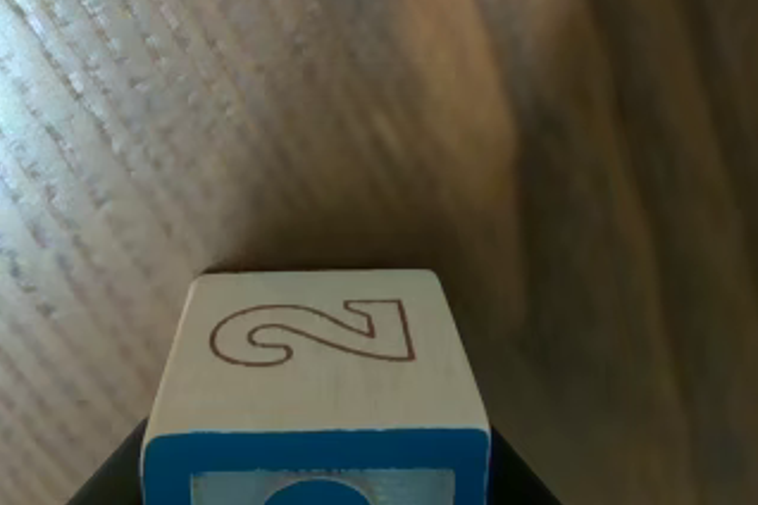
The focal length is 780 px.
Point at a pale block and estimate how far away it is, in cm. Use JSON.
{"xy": [315, 439], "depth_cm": 6.8}
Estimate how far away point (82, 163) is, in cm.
8.7
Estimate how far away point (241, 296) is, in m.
0.088
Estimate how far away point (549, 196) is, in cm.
9.3
